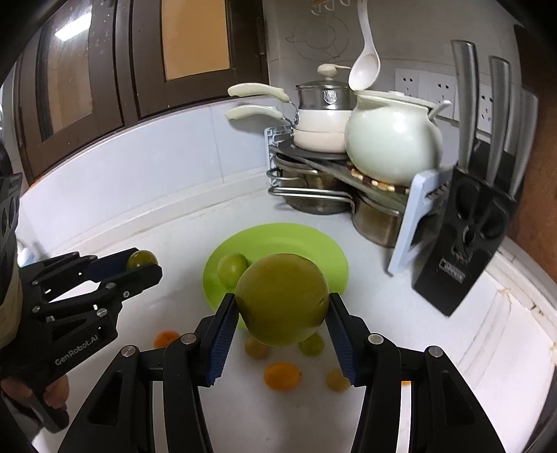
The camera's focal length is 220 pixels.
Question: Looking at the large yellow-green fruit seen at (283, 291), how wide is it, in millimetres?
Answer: 45mm

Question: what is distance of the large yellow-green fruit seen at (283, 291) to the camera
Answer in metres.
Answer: 0.095m

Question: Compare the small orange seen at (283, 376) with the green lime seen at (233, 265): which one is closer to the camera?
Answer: the small orange

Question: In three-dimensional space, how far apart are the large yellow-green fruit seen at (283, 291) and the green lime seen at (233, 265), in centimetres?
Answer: 20.8cm

